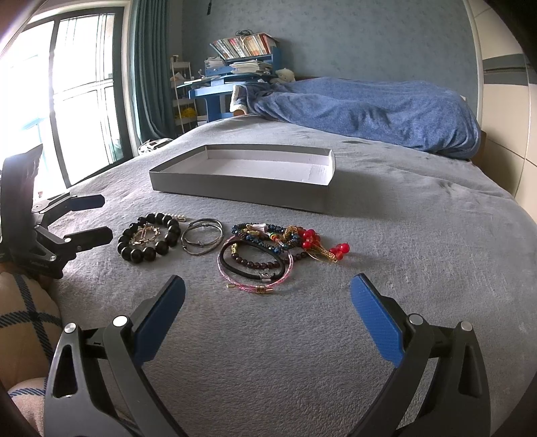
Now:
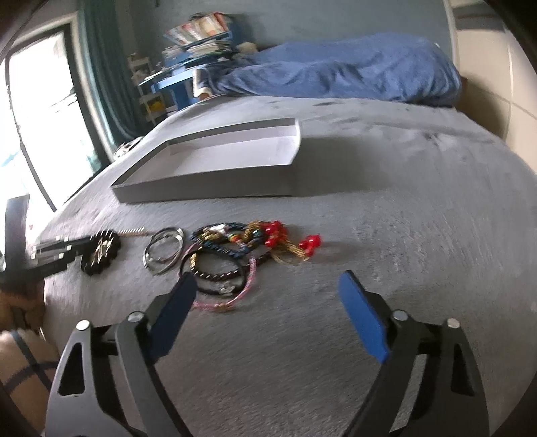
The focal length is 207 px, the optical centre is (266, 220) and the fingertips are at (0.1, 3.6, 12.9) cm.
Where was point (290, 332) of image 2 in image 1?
[320, 316]
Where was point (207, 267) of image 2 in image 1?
[247, 256]
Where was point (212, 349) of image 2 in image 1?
[247, 325]
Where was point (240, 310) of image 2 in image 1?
[277, 294]
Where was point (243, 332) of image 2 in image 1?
[279, 312]
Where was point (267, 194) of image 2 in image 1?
[300, 208]
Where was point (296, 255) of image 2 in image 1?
[328, 258]
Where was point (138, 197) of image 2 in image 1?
[174, 187]
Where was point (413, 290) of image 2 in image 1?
[419, 298]
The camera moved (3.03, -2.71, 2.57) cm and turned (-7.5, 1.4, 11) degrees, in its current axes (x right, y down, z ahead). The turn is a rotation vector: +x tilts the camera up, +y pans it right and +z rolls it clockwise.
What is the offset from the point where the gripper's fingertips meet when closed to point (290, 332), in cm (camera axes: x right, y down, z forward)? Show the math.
Same point in image 1: (320, 316)
Lens distortion: noticeable, but triangulation still works here
With the camera's turn undone = (320, 316) rotated by (7.5, -1.4, -11) degrees = (326, 274)
Disparity in y = 274 - 332 = -58 px
Pixels from centre = 274 - 220 = 54 px
Depth = (focal length * move down - pixels from centre * move ahead) / disparity = (207 * (-2.71) - 54 * 2.57) / (-58) = (-560.97 - 138.78) / (-58) = -699.75 / (-58) = 12.1 cm
Right of the camera ≈ 1.6 cm
Down from the camera ≈ 7.3 cm
Offset = (right, down, depth) - fingertips = (1.6, 7.3, 12.1) - (0.1, 3.6, 12.9) = (1.5, 3.7, -0.8) cm
Between the fingers? no
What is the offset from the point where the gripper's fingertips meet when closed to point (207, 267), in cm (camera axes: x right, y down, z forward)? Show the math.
Same point in image 1: (247, 256)
Lens distortion: small
With the camera's turn undone = (247, 256) rotated by (7.5, -1.4, -11) degrees = (247, 232)
Disparity in x = 247 - 207 = 40 px
Pixels from centre = 247 - 266 = -19 px
Depth = (focal length * move right - pixels from centre * move ahead) / disparity = (207 * 3.03 - (-19) * 2.57) / 40 = (627.21 - (-48.83)) / 40 = 676.04 / 40 = 16.9 cm
Right of the camera ≈ -5.0 cm
Down from the camera ≈ 3.9 cm
Offset = (right, down, depth) - fingertips = (-5.0, 3.9, 16.9) - (0.1, 3.6, 12.9) = (-5.1, 0.3, 4.0) cm
Between the fingers? no
